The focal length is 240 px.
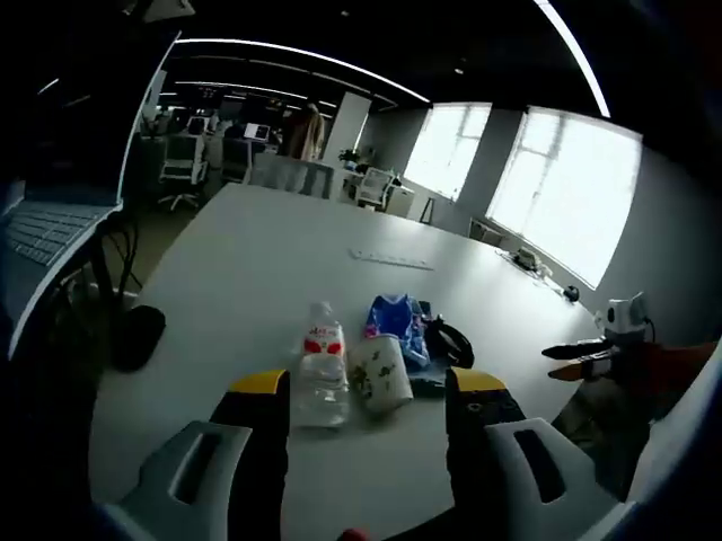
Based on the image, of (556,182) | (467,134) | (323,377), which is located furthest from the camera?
(467,134)

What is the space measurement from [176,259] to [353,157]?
3.605 meters

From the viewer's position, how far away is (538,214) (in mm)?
2187

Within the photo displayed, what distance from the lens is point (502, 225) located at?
2.569m

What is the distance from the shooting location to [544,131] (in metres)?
1.998

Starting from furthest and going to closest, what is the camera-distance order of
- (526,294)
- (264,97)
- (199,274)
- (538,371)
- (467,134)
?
(467,134)
(264,97)
(526,294)
(538,371)
(199,274)

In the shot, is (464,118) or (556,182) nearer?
(556,182)

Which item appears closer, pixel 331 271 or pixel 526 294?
pixel 331 271

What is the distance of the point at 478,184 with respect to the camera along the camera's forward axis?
2870mm

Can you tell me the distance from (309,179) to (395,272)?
793mm

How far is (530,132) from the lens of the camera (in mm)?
2170

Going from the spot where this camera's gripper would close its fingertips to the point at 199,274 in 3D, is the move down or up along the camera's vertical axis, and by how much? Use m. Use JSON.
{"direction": "up", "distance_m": 0.041}

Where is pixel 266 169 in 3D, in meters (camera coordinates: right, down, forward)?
(-0.501, -0.489, 1.029)

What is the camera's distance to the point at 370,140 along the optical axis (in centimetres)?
556.7

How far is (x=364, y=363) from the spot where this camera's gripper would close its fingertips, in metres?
0.140

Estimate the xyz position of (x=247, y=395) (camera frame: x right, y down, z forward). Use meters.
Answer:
(-0.050, 0.052, 0.079)

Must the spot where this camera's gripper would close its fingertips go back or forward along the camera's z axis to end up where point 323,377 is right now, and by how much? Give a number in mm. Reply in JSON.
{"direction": "forward", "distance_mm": 95}

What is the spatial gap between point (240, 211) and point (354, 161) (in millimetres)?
3260

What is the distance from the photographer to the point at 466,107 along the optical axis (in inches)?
122.16

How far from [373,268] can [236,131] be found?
97.18 inches

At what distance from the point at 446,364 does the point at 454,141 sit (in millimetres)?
3959

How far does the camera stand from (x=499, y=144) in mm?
2561

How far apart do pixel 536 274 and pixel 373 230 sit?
1.416 meters

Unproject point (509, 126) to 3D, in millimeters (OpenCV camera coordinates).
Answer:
(1914, -1928, 2392)

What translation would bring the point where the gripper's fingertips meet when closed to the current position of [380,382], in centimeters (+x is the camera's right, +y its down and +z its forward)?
(1.6, 7.1, 10.9)

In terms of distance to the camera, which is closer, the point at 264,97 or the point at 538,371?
the point at 538,371

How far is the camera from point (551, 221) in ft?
6.732
